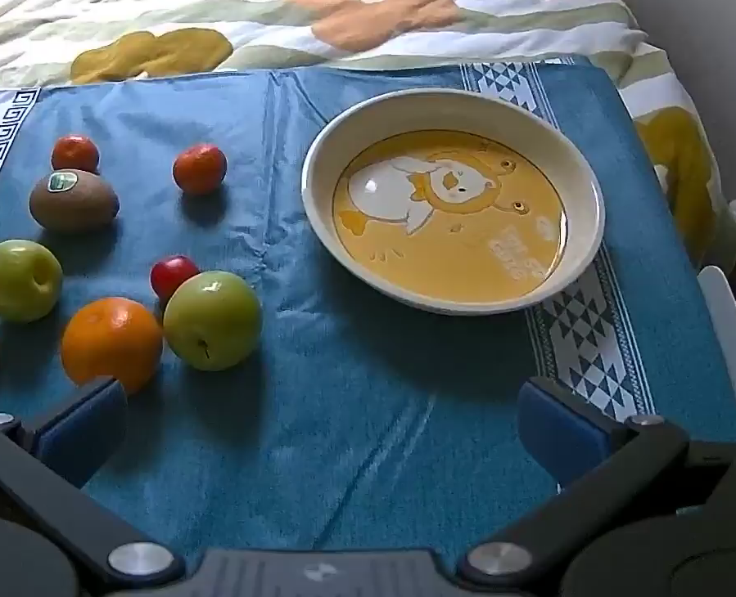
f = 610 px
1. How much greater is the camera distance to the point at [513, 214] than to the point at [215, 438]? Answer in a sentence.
Relative to the camera, the point at [513, 214] is deeper than the point at [215, 438] by 9.7cm.
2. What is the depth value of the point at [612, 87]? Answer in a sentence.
The camera is separated from the point at [612, 87] by 50.5cm.
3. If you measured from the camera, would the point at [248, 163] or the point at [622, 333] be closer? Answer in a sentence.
Out of the point at [248, 163] and the point at [622, 333], closest to the camera is the point at [622, 333].
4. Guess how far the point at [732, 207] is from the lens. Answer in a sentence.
Looking through the camera, the point at [732, 207] is about 82.7cm away.
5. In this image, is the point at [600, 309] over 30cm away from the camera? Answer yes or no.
yes
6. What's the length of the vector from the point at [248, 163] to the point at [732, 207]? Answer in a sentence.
The segment joining the point at [248, 163] and the point at [732, 207] has a length of 76.8cm.
